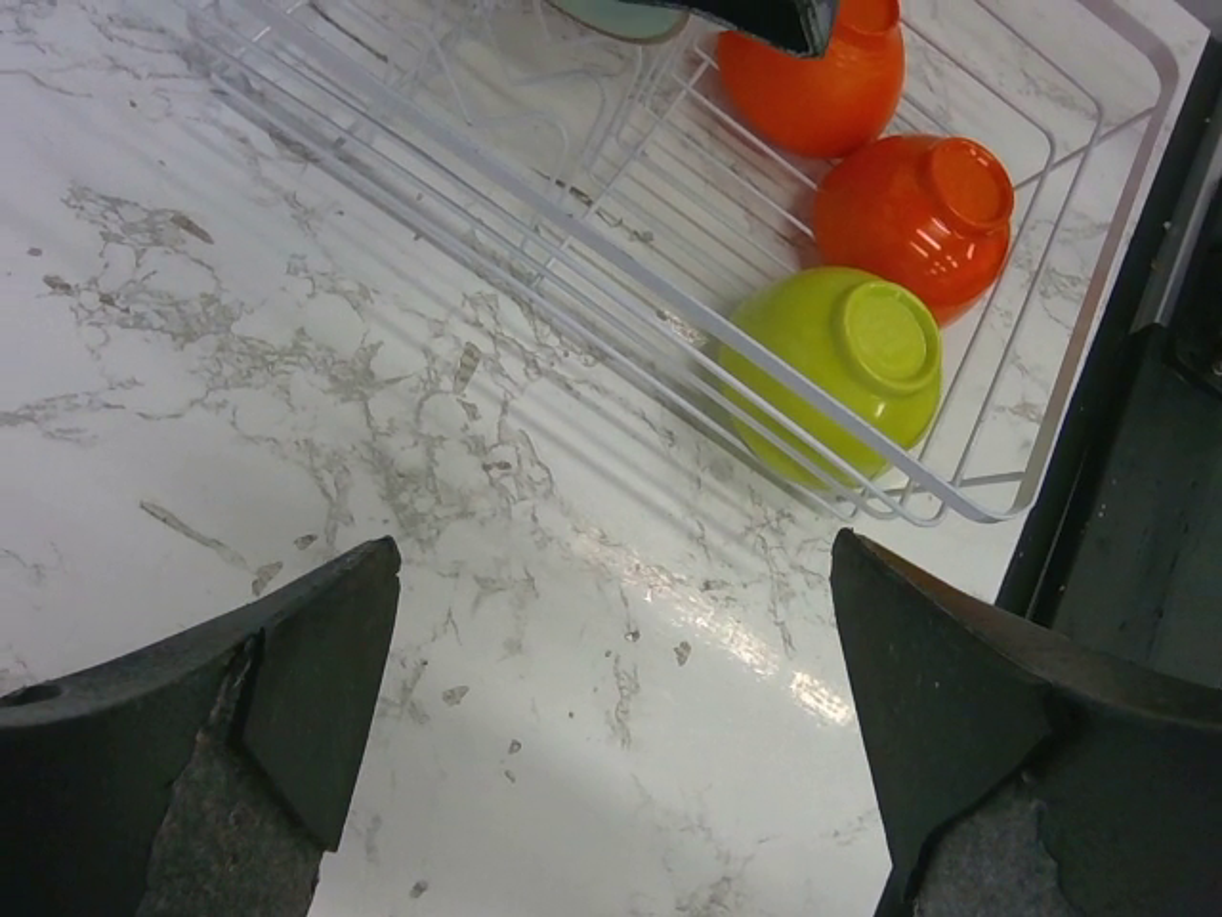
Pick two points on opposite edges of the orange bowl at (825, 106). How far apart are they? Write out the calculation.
Actual span ≈ 9.1 cm
Edge pixels: (737, 106), (903, 62)
Span in the image = √((903 - 737)² + (106 - 62)²) = 172 px
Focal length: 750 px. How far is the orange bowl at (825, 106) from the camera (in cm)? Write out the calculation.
Distance = focal length × actual span / span in the image = 750 × 9.1 / 172 = 39.7 cm
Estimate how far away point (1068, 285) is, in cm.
48.6
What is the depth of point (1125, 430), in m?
0.46
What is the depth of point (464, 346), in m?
0.36
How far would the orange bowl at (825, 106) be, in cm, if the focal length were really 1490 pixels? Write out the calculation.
Distance = focal length × actual span / span in the image = 1490 × 9.1 / 172 = 78.8 cm
